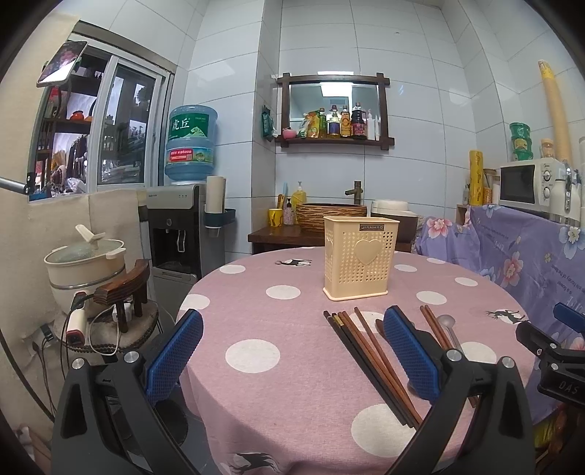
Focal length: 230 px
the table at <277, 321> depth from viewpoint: 34.8 cm.
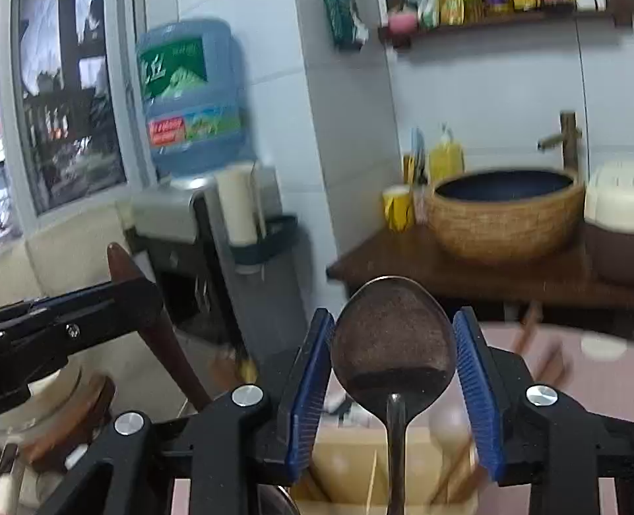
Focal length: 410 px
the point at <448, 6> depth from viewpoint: 89.2 cm.
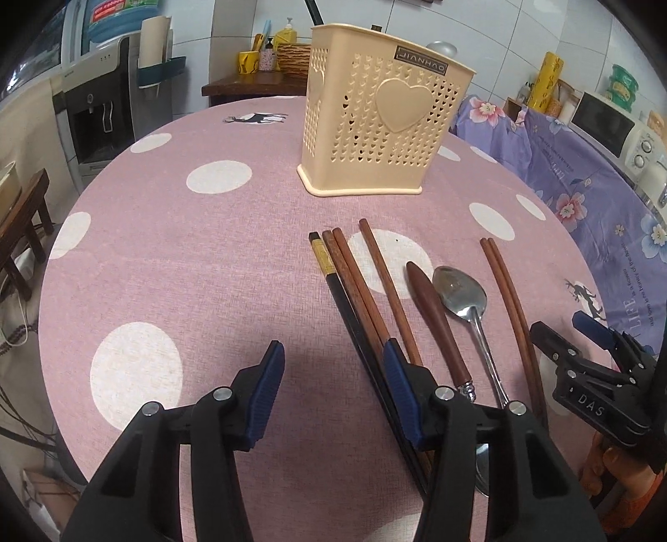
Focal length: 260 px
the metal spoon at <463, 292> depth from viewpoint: 17.0 cm.
